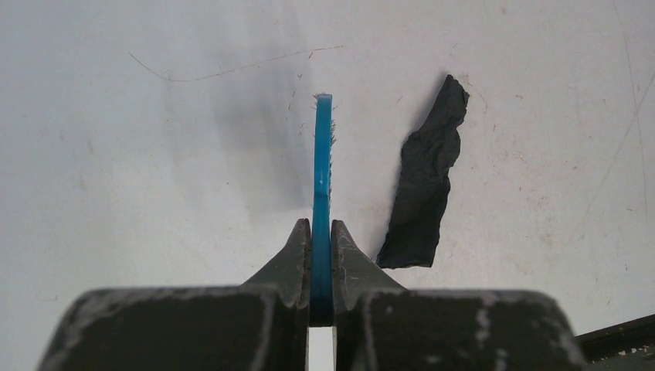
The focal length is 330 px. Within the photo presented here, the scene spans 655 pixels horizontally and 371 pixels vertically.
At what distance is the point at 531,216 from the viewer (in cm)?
31.3

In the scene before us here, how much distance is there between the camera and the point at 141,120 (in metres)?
0.26

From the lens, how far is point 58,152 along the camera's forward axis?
25.2 centimetres

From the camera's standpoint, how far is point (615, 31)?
1.020 feet

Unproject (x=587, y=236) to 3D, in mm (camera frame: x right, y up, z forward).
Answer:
(254, -48, 323)

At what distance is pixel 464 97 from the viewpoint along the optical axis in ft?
0.95

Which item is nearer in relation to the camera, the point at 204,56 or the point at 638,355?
the point at 204,56

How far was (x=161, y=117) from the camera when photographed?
10.25 inches

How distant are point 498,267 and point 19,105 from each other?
16.52 inches

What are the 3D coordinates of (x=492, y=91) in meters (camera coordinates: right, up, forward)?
(0.147, 0.086, 0.298)

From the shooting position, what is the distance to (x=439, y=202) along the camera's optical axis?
0.29 metres

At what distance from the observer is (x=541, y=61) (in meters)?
0.30

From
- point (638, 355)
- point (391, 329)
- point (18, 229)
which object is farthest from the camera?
point (638, 355)

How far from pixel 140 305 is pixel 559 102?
0.37 meters

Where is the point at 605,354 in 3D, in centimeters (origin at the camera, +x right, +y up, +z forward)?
(28.2, -17.1, 33.6)

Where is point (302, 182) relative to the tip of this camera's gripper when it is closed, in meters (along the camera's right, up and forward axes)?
(-0.021, 0.022, 0.130)

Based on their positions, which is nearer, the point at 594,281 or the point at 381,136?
the point at 381,136

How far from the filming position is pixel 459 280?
30.7 cm

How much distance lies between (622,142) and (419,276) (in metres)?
0.24

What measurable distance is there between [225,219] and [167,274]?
6.5cm

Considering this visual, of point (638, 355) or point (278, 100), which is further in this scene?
point (638, 355)

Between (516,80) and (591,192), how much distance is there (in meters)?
0.13

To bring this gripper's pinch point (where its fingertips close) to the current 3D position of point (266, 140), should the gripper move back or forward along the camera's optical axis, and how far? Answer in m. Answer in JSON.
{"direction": "forward", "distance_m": 0.124}

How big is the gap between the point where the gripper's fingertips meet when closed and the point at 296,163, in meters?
0.14

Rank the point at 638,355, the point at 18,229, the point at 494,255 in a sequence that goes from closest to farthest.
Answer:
the point at 18,229 → the point at 494,255 → the point at 638,355

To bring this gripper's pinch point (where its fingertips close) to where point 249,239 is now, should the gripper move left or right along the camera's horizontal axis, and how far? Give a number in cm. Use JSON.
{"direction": "left", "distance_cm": 6.5}

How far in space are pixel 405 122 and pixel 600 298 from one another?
10.61 inches
